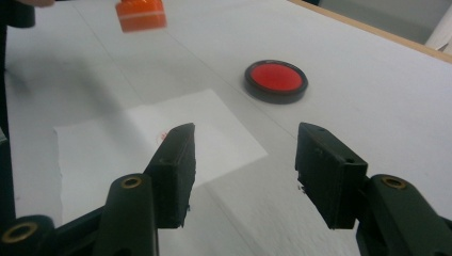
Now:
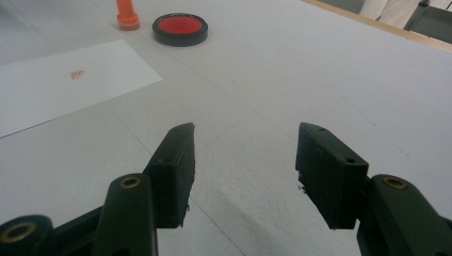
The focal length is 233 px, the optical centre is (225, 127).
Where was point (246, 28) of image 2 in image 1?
[346, 81]
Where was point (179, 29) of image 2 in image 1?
[276, 82]
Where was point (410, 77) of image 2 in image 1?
out of view
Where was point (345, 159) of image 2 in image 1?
on the gripper
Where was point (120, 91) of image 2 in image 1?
[221, 168]
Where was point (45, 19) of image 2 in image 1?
[129, 58]
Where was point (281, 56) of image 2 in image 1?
[402, 126]
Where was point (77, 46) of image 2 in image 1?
[164, 96]
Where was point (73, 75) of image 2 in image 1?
[164, 138]
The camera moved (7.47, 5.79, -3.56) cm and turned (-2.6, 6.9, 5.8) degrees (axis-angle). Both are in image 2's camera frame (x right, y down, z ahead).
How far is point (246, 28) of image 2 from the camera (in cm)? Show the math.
In image 1: (346, 81)
Lens distortion: small
Without the rotation = (346, 81) rotated by (2.6, -6.9, -5.8) degrees = (308, 62)
Parallax in x = 308 - 246 = 62 px
Pixels from centre = 308 - 225 = 83 px
Depth = (focal length · move right - pixels from centre · move ahead) / parallax = (233 · 7.47 - 83 · (-3.56)) / 62 = (1740.51 - (-295.48)) / 62 = 2035.99 / 62 = 32.8 cm
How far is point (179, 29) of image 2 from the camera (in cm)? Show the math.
In image 1: (276, 82)
Lens distortion: small
Without the rotation = (276, 82) rotated by (2.6, -6.9, -5.8) degrees = (242, 68)
Parallax in x = 242 - 179 = 63 px
Pixels from centre = 242 - 225 = 17 px
Depth = (focal length · move right - pixels from centre · move ahead) / parallax = (233 · 7.47 - 17 · (-3.56)) / 63 = (1740.51 - (-60.52)) / 63 = 1801.03 / 63 = 28.6 cm
